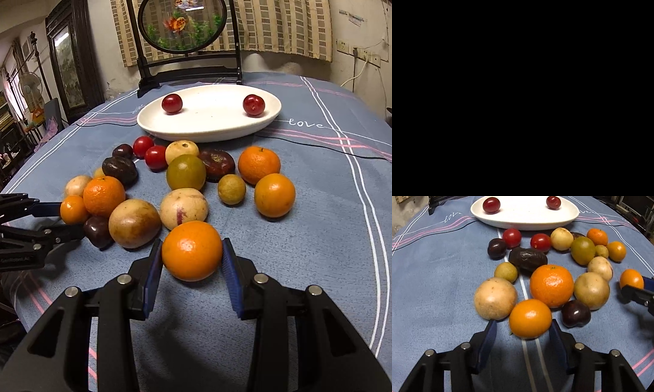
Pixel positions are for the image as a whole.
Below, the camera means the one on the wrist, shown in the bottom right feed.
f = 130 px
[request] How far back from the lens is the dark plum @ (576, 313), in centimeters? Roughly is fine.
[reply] Roughly 11 cm
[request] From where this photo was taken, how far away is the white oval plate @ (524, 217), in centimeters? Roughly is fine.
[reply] Roughly 25 cm
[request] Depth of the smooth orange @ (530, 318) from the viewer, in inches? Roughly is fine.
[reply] Roughly 4 in
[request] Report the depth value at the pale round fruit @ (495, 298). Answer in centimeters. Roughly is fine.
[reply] Roughly 11 cm
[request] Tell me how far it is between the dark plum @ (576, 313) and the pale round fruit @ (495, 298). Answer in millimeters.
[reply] Roughly 76 mm
